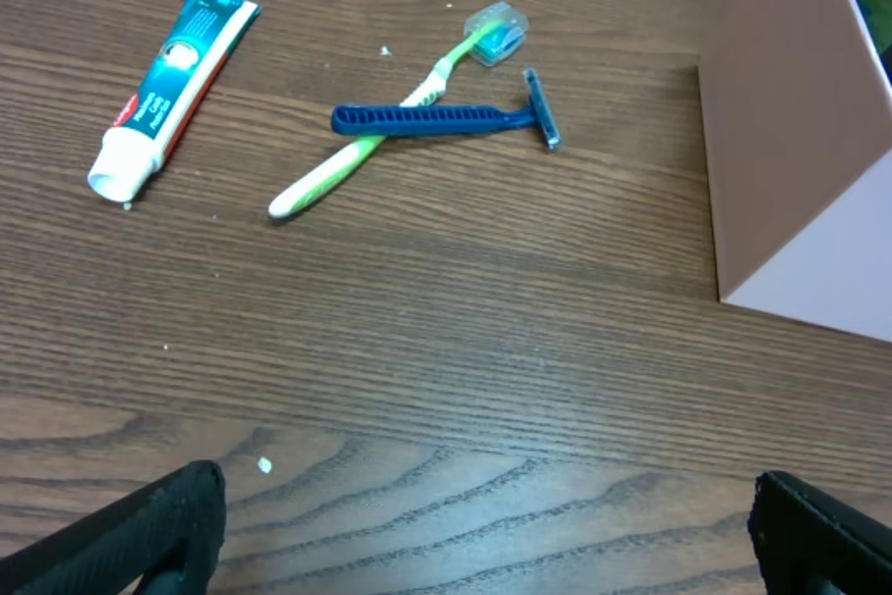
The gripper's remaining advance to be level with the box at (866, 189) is 104 millimetres.
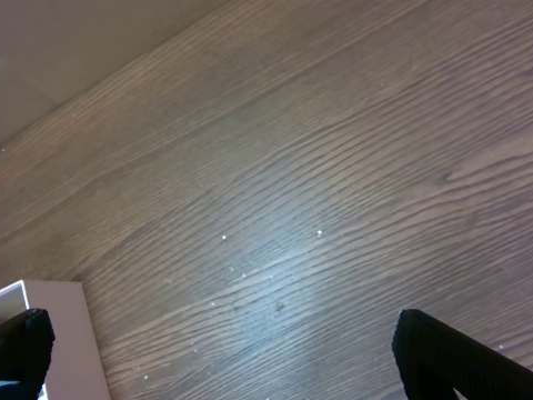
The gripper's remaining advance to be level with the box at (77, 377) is 209 millimetres.
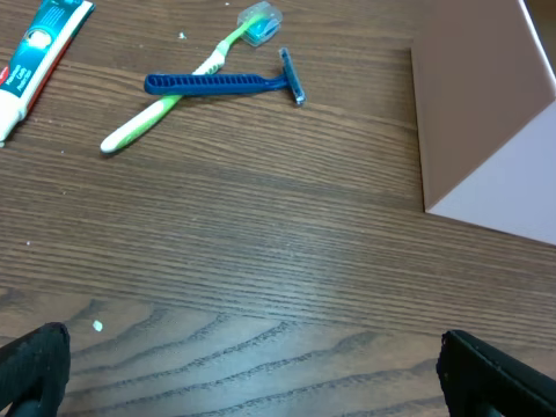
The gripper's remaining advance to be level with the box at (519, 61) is 135 millimetres.
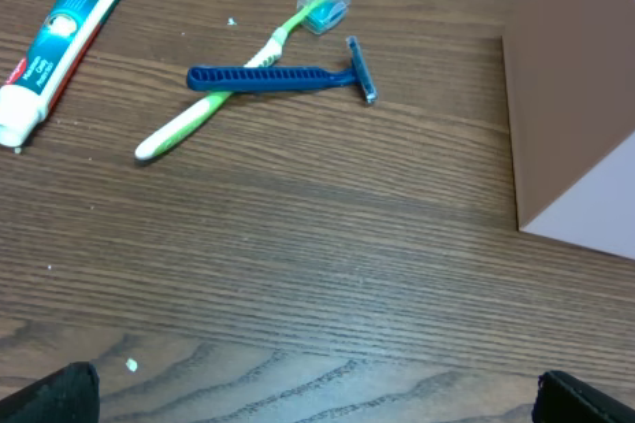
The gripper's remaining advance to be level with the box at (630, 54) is 142 millimetres.
